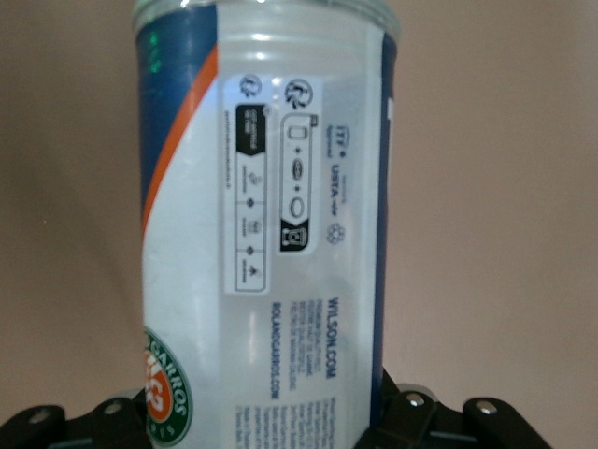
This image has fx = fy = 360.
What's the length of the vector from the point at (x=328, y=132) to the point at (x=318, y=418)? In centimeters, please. 6.9
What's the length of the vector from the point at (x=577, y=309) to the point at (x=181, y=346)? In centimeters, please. 33.7
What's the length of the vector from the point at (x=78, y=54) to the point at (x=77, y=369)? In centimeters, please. 25.8
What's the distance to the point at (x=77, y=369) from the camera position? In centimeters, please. 29.8
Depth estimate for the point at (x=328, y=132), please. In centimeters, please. 8.3
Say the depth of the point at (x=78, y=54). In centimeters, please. 29.0
